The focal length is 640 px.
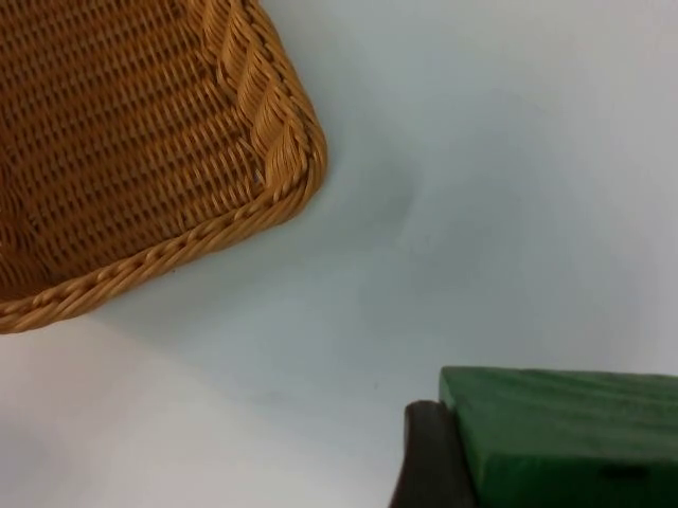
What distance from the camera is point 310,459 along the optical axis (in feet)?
1.122

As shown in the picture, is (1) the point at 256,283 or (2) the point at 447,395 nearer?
(2) the point at 447,395

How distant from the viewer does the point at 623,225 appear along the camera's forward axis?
1.233 feet

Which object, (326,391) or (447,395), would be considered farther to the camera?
(326,391)

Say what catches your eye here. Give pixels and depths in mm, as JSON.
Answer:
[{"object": "green cube", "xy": [561, 438], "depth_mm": 95}]

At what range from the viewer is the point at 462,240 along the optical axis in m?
0.375

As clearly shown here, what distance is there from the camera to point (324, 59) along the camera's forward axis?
0.410 meters

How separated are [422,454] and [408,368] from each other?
10.33 inches

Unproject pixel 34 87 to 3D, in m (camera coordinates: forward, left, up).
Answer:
(0.395, 0.184, 0.112)

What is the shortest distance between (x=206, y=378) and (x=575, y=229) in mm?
227

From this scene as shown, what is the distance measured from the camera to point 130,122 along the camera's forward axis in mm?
386

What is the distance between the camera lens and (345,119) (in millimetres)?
398

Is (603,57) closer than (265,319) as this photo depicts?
No

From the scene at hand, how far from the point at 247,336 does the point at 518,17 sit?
265 millimetres

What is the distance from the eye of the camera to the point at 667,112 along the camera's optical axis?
0.395 metres

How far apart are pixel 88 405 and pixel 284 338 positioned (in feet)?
0.365

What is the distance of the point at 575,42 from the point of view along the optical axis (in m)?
0.410

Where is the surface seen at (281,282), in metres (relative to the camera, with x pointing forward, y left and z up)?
(0.369, 0.032, -0.006)
